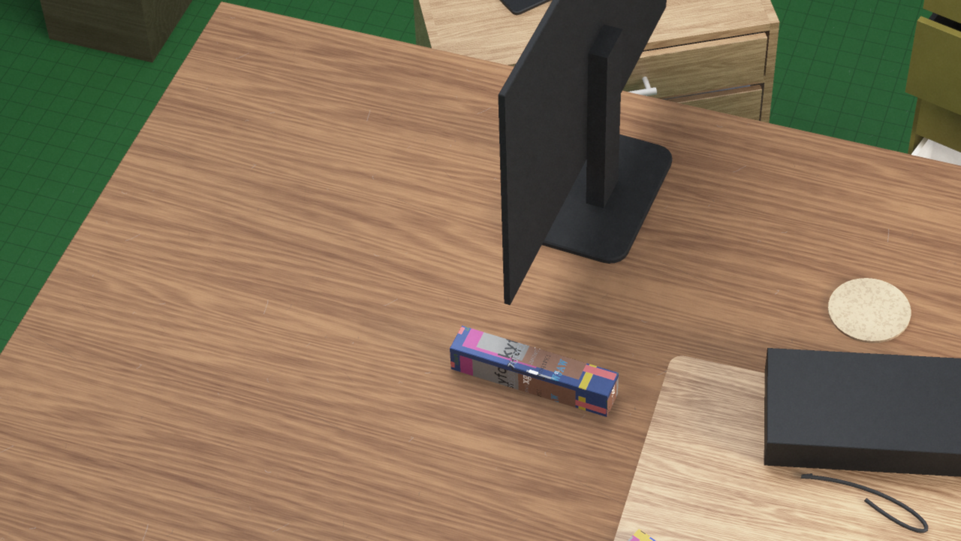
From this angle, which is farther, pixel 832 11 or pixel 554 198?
pixel 832 11

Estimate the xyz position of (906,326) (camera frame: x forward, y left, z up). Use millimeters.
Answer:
(2694, -532, -70)

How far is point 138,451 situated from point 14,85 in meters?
1.637

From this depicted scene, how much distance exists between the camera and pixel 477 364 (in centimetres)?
264.4

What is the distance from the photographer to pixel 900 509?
251.8 centimetres

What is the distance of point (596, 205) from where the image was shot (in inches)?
111.50

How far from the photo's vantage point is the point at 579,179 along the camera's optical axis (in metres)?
2.865

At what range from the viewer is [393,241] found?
281.6 cm

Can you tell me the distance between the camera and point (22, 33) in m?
4.161

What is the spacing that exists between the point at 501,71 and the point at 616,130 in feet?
0.991

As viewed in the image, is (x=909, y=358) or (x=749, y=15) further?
(x=749, y=15)

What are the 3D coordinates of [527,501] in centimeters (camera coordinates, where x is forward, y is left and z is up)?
(254.1, -5.5, -27.2)

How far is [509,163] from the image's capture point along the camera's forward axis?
8.024ft

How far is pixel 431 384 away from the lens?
104.71 inches

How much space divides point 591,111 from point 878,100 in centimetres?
141.0

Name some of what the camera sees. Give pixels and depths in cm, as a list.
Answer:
- monitor (576, 137): 269.9 cm

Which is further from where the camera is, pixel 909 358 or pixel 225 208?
pixel 225 208

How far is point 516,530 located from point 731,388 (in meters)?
0.335
